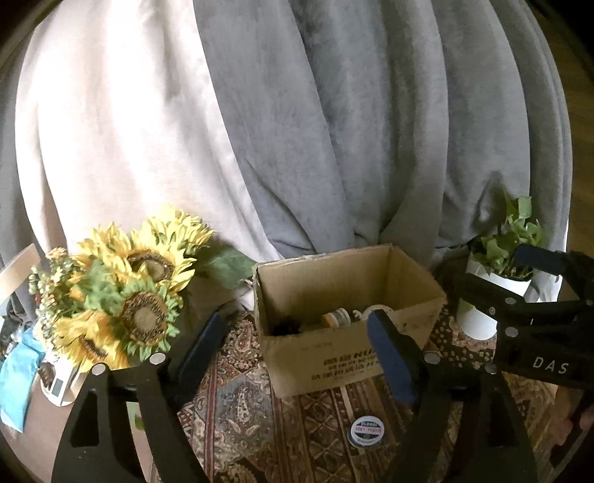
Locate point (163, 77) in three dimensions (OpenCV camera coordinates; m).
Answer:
(-0.174, -0.233, 0.200)

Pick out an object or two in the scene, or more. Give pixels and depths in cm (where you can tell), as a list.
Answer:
- white pot [493, 278]
- patterned cloth [260, 416]: 25.9 cm
- tape roll [336, 318]: 36.7 cm
- sunflower bouquet [123, 294]: 15.5 cm
- small round tin [366, 430]: 21.1 cm
- open cardboard box [345, 357]: 24.7 cm

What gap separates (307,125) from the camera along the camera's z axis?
0.24 meters

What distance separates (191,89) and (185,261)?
0.844ft

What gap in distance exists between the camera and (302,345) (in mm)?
220

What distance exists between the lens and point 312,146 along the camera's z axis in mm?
256

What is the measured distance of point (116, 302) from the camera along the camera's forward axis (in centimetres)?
14.9

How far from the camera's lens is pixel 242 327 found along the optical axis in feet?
1.36

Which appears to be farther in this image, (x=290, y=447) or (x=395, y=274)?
(x=395, y=274)

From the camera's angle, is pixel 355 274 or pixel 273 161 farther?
pixel 355 274

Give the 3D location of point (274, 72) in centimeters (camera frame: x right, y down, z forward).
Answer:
(-2.2, -21.2, 20.8)

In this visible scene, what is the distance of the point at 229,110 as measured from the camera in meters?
0.28

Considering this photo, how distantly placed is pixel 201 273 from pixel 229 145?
0.21m

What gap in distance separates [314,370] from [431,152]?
0.32 meters

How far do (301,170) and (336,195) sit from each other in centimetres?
6.0

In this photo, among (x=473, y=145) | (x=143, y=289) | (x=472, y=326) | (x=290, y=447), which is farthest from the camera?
(x=472, y=326)

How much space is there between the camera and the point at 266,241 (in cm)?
42.3

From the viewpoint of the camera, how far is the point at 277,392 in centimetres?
27.0
